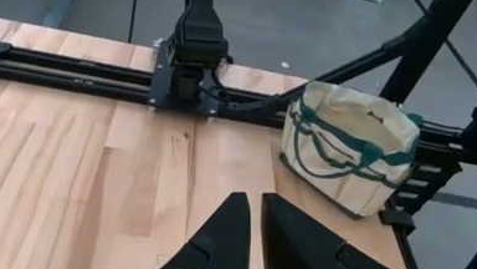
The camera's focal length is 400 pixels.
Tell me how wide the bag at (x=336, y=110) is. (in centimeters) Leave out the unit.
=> 19.2
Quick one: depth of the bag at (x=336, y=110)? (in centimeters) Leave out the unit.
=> 64.0
